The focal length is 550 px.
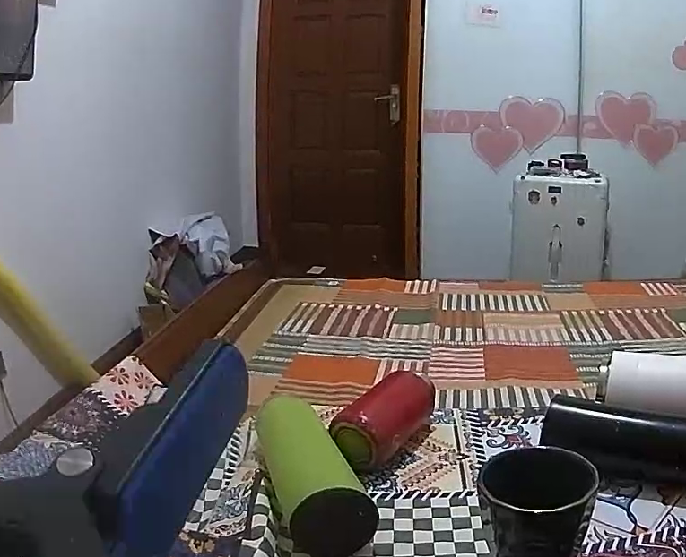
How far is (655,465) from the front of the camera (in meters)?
0.381

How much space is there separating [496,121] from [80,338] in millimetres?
1848

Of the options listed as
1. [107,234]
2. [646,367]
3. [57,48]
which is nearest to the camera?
[646,367]

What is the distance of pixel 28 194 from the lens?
1.370 m

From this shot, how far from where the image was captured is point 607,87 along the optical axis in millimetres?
2074

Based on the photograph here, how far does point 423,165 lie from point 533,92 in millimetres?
574

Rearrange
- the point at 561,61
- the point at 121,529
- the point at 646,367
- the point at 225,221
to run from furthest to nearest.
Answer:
the point at 225,221, the point at 561,61, the point at 646,367, the point at 121,529

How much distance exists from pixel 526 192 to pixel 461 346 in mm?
992

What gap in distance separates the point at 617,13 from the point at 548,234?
1061 mm

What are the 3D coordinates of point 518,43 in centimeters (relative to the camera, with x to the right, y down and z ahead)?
(72.7, -100.1, 210.7)

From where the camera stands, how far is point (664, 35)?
76.50 inches

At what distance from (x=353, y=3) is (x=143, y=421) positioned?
3.048 m

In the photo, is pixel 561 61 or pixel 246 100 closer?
pixel 561 61

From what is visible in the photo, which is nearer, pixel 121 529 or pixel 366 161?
pixel 121 529

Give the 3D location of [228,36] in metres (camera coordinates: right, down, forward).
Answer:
(-0.668, -1.251, 2.721)

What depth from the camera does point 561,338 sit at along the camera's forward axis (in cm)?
116.7

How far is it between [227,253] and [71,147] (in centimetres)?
82.5

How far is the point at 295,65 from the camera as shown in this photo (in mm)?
2912

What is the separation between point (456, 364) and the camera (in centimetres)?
108.9

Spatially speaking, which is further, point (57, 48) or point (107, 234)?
point (107, 234)

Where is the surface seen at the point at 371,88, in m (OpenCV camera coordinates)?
(0.135, -1.022, 2.860)

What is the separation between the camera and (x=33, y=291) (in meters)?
1.413

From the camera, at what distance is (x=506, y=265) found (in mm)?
2393
